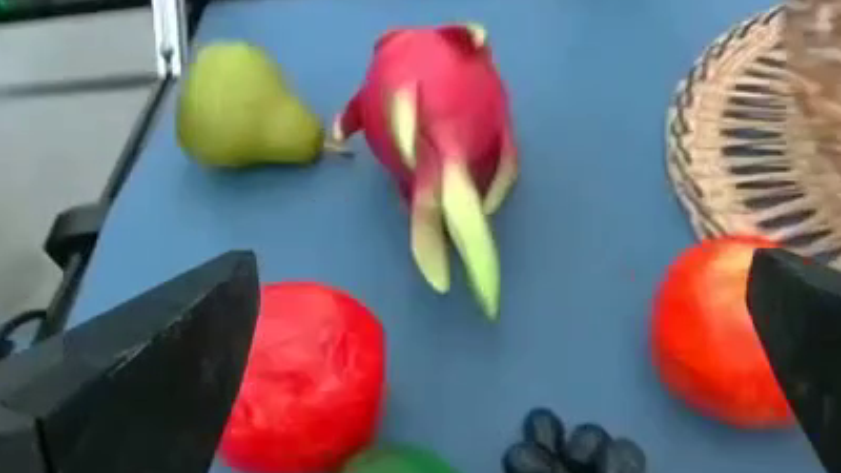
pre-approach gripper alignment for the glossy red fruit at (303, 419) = Left: 61 mm and down: 127 mm
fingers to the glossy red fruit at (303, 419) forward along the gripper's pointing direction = 110 mm
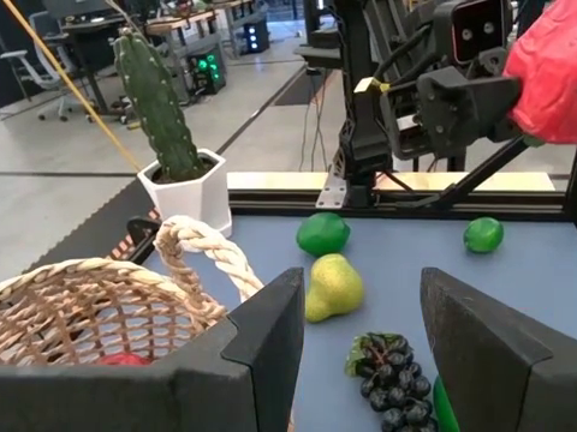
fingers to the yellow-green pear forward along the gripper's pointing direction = 341 mm
